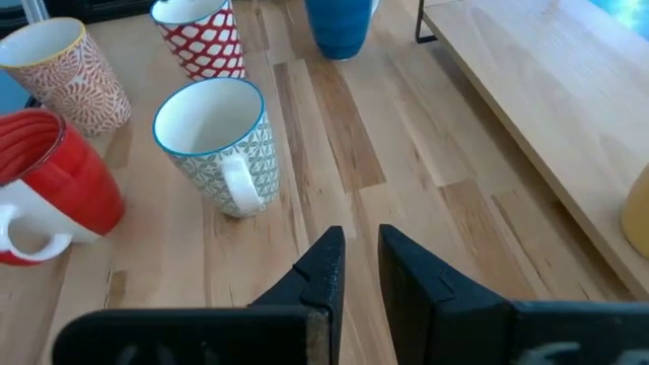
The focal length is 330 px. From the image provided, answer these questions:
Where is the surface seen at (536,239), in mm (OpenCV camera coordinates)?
(177, 49, 281)

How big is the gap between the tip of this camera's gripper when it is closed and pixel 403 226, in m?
0.20

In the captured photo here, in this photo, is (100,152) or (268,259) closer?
(268,259)

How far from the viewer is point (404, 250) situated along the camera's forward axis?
0.08 meters

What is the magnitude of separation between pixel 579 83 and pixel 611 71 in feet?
0.13

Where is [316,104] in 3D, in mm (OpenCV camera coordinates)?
(-17, -95, 401)

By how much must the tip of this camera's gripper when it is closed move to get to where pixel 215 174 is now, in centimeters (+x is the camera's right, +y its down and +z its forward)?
(-9.5, -2.4, 13.1)

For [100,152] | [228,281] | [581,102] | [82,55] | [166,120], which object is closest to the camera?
[166,120]

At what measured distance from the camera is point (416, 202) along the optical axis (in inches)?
12.28

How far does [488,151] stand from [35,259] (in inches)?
15.97

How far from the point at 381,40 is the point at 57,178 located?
41.1cm

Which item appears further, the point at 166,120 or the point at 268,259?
the point at 268,259

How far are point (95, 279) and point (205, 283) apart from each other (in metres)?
0.10

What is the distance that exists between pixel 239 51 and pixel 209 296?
0.936 ft

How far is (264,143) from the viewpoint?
25.4 centimetres

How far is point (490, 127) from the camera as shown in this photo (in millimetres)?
359

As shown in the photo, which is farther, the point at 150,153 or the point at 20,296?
the point at 150,153

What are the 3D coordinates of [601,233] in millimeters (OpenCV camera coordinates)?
(194, 37, 234)

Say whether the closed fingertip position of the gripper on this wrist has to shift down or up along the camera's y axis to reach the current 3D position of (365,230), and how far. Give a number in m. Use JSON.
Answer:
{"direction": "down", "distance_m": 0.025}

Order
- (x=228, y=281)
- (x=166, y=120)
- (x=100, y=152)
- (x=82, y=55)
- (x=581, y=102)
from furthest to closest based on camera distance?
(x=100, y=152), (x=82, y=55), (x=581, y=102), (x=228, y=281), (x=166, y=120)

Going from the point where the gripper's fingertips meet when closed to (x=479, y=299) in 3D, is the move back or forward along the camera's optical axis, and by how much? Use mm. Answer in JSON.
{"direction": "back", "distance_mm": 48}

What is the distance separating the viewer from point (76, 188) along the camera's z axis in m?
0.26

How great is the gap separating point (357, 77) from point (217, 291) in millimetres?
301

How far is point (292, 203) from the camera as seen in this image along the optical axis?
1.056 feet

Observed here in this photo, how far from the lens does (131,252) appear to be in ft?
0.99

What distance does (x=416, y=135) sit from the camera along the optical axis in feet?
1.18

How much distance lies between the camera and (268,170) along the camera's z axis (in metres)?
0.28
